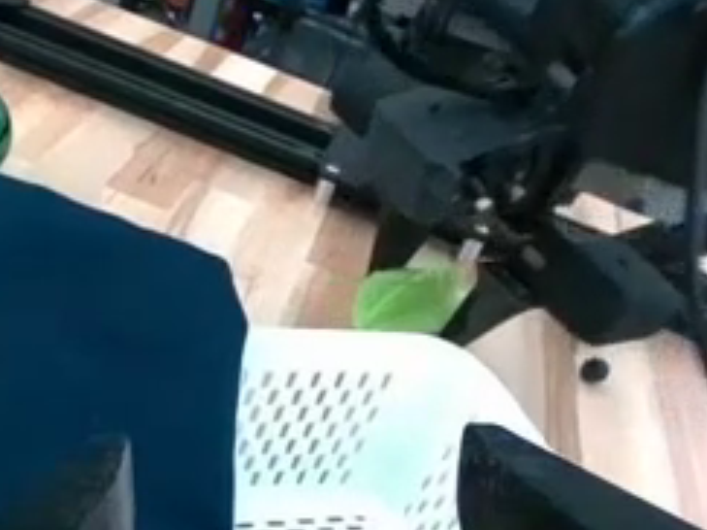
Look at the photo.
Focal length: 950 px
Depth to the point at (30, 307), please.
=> 29.8 cm
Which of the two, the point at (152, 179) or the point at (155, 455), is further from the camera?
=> The point at (152, 179)
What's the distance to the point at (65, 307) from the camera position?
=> 30.5 cm
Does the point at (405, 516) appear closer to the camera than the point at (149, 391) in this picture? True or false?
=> False
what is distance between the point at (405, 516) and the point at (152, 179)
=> 29.4 cm
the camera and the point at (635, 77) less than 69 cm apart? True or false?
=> True
